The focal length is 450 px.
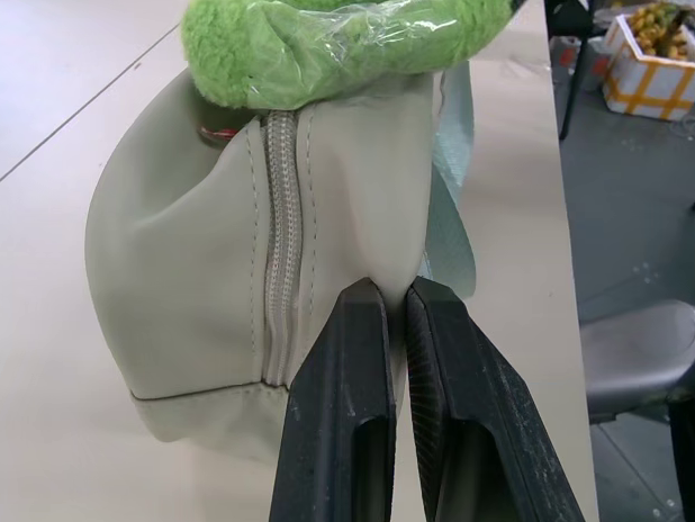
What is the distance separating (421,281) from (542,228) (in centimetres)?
23.9

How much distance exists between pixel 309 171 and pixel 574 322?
21.3 centimetres

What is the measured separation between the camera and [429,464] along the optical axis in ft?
0.225

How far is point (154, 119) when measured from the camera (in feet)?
0.365

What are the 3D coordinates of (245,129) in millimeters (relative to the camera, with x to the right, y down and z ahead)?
(-24, -31, 103)

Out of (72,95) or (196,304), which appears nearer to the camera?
(196,304)

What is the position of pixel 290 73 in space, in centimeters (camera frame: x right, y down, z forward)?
(-1.2, -4.1, 9.6)

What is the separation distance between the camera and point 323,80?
0.097 m

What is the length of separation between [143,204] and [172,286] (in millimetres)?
21

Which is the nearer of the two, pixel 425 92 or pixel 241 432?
pixel 425 92

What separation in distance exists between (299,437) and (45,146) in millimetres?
350

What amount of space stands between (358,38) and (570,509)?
0.090 m

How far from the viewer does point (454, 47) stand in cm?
9.7

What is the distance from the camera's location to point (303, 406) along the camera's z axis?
0.209 feet

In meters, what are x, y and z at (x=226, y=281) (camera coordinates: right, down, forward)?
(-0.029, 0.005, 0.108)

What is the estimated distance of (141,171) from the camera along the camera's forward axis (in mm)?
108

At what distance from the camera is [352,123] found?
0.099 m

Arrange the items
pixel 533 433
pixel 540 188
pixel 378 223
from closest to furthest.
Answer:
pixel 533 433 → pixel 378 223 → pixel 540 188

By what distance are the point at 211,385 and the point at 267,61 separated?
85mm

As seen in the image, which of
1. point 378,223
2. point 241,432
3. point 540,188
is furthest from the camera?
point 540,188

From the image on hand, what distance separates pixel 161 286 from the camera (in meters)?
0.107

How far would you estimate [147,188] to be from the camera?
10.8 centimetres
